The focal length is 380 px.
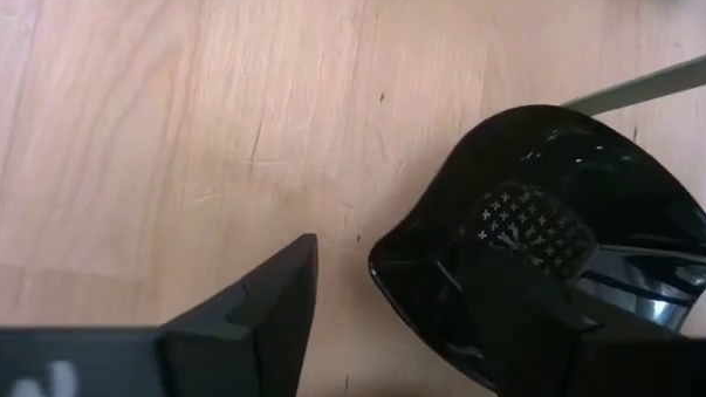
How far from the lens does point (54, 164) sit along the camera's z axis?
109 millimetres

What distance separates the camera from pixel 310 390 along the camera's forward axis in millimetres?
120

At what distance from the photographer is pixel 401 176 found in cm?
12.8

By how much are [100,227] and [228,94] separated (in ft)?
0.179

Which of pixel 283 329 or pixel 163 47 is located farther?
pixel 163 47

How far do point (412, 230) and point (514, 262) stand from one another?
0.031 metres

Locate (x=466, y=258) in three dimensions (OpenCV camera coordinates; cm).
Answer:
(3.0, 1.6, 10.1)

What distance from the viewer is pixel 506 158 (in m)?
0.112

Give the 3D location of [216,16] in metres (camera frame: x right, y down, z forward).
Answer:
(-0.043, -0.057, 0.118)

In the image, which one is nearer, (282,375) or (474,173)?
(282,375)

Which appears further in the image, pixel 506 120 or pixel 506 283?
pixel 506 120

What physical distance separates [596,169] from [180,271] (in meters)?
0.129

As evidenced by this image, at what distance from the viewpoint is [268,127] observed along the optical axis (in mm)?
120

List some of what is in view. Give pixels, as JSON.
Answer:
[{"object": "wavy-rimmed plate", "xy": [542, 239]}]

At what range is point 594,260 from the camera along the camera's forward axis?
0.113m

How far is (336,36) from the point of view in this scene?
12.6 centimetres

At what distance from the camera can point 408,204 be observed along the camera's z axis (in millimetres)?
128

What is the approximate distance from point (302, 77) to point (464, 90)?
0.057 m
